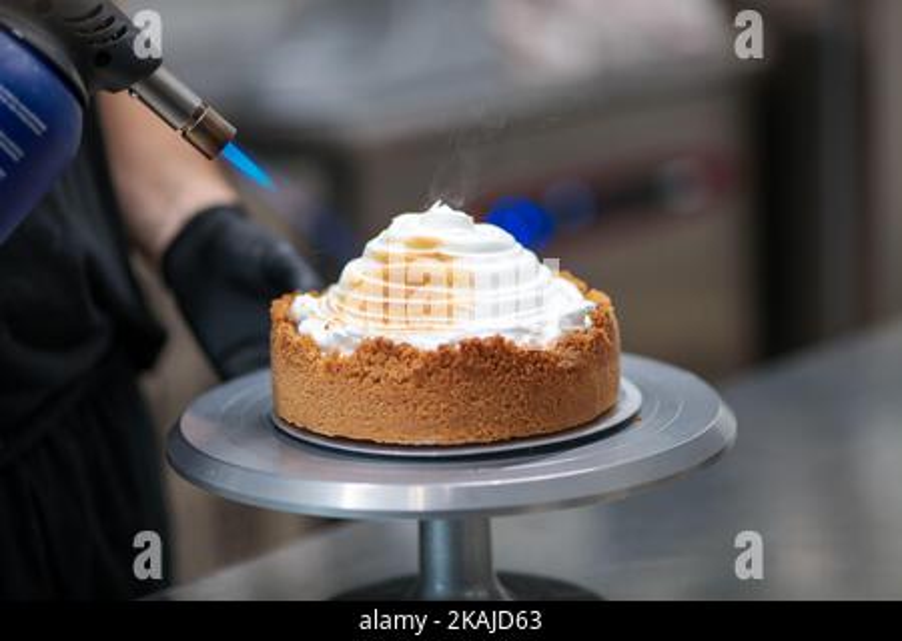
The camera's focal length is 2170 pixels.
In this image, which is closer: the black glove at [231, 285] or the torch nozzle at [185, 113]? the torch nozzle
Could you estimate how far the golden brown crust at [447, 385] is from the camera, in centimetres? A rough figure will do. 117 cm
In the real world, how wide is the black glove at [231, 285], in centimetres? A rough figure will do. 11 cm
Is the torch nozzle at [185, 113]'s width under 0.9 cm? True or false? false
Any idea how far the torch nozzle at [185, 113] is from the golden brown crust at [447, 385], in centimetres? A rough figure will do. 21 cm
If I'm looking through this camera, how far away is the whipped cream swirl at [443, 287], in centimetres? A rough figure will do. 119 cm
